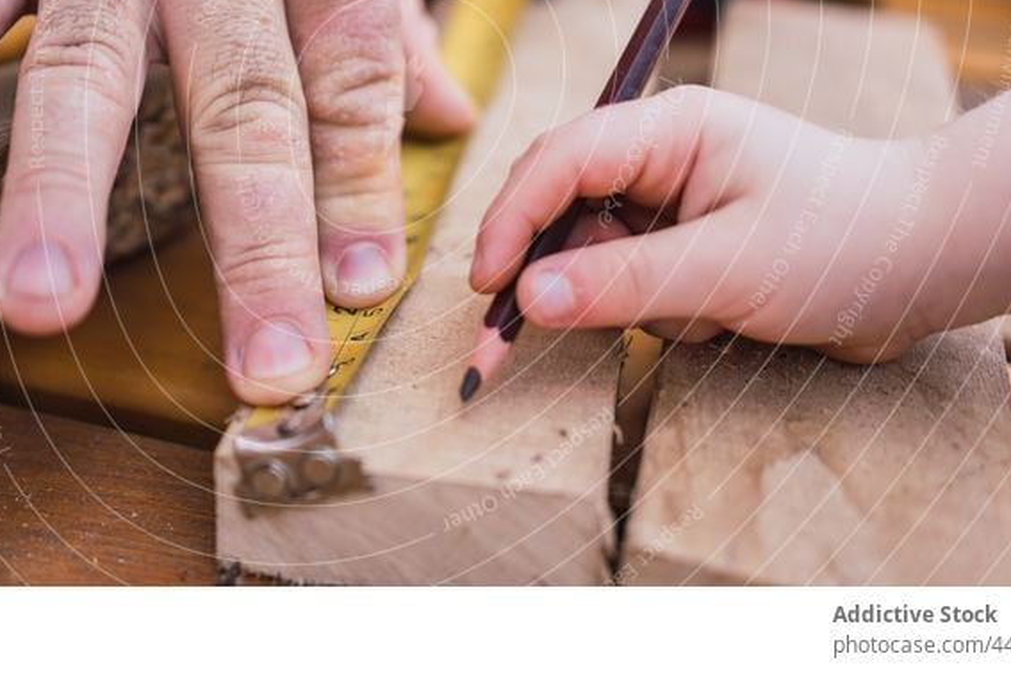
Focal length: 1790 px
Find the true width of the stacked wood plank located at (819,416).
(1) 27.6 cm (2) 3.4 cm (3) 6.8 cm (4) 13.7 cm
3
how far is the wooden plank located at (407,380) from the stacked wood plank located at (819,416) in real life
(1) 13.5 cm (2) 8.3 cm
2
